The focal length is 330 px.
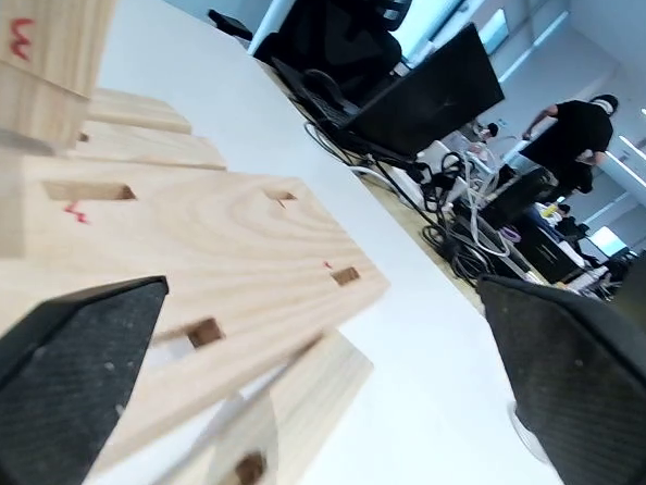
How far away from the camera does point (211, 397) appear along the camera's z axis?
5.10 inches

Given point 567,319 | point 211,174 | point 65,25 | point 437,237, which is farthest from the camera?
point 437,237

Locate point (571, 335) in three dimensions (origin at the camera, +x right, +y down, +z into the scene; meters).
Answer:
(0.045, 0.017, 0.059)

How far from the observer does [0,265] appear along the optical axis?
0.117 m

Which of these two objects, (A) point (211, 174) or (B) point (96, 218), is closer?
(B) point (96, 218)

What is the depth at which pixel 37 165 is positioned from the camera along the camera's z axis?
158 millimetres

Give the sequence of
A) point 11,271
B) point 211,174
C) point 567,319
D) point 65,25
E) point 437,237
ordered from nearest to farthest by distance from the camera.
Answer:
point 567,319 → point 11,271 → point 65,25 → point 211,174 → point 437,237

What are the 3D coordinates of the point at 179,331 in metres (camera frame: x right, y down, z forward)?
(-0.063, 0.039, 0.142)

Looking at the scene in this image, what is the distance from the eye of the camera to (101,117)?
21.2 centimetres

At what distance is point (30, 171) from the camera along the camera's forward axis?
15.4 centimetres

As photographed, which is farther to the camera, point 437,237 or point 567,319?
point 437,237

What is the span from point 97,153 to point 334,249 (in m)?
0.170

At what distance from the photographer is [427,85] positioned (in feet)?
1.938

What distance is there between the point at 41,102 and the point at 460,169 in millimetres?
633

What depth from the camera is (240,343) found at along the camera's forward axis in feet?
0.501

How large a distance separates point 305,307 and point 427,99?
0.569 metres

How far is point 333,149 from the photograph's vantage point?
0.551 meters

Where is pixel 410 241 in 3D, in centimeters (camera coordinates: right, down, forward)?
(12.2, 0.0, 46.1)

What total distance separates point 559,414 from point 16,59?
0.224 m

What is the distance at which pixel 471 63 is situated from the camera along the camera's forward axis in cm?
58.3

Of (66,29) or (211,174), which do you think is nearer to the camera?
(66,29)

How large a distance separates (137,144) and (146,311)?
6.74 inches

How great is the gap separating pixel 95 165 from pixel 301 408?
0.166m
